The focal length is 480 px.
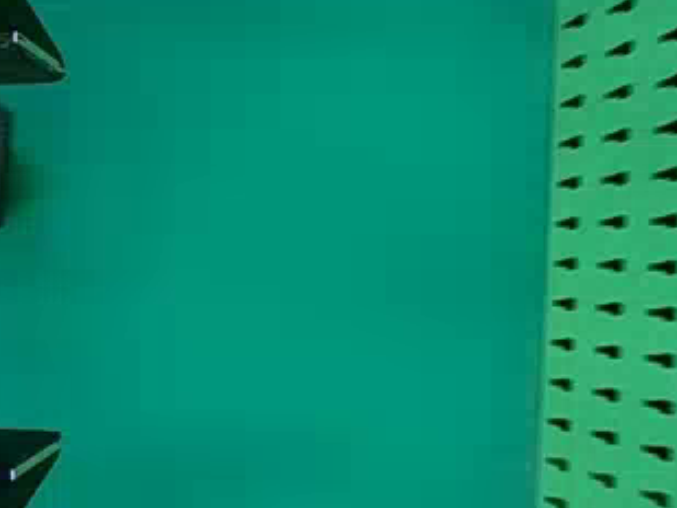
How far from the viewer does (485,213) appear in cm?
58.6

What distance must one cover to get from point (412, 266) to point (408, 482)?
0.252 m

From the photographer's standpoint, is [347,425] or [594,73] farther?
[594,73]

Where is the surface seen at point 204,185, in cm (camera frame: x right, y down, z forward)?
(-13.2, -6.8, 45.5)

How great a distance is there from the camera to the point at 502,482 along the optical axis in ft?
2.020

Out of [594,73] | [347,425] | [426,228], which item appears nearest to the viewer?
[347,425]

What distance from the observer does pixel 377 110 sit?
0.525m

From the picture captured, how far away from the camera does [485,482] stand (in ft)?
1.984

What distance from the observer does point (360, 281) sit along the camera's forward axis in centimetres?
52.2

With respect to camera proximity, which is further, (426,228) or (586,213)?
(586,213)

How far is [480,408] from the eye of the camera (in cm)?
59.7

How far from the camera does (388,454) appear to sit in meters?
0.542

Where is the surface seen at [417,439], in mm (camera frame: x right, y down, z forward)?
(90, 215, 557)

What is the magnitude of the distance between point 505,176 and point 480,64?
13.4 cm

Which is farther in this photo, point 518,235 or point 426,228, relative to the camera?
point 518,235

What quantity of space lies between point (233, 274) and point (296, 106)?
0.612 feet

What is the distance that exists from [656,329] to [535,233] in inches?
6.49

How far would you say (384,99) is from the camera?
1.727 feet

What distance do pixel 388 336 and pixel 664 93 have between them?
1.316ft

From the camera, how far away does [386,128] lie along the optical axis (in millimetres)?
530

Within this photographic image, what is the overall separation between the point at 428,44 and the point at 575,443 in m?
0.506

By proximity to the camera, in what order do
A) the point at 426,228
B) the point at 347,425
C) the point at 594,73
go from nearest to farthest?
the point at 347,425 → the point at 426,228 → the point at 594,73

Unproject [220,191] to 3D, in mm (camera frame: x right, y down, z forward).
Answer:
(-118, -62, 461)
